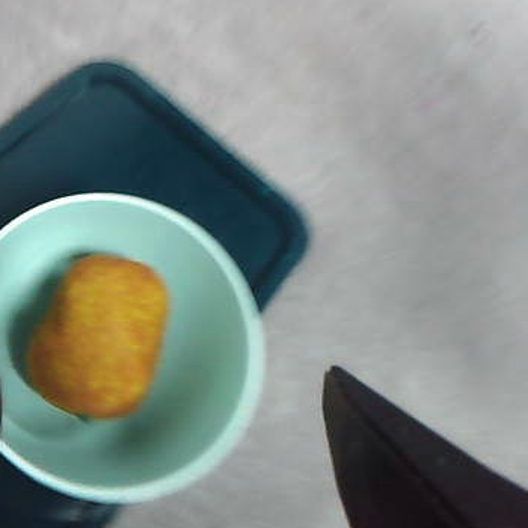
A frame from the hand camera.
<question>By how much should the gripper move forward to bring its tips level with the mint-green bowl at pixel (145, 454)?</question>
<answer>Close to 0.124 metres.</answer>
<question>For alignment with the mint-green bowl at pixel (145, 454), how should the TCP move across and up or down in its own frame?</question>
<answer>It's 0.009 metres to the left and 0.114 metres down in the gripper's frame.</answer>
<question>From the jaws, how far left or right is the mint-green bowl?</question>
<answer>0.009 metres to the left, roughly.</answer>
